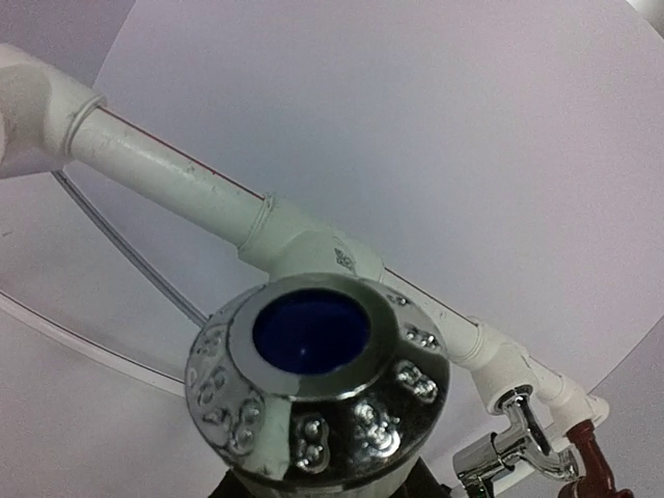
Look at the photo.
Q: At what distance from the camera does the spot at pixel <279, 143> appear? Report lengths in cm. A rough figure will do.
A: ~55 cm
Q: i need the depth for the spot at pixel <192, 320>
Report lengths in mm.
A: ~630 mm
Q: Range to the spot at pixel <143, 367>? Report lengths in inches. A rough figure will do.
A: ~18 in
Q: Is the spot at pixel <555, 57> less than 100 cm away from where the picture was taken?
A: yes
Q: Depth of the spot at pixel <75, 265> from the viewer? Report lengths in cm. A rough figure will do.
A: ~53 cm
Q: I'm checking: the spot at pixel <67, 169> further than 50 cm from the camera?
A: yes
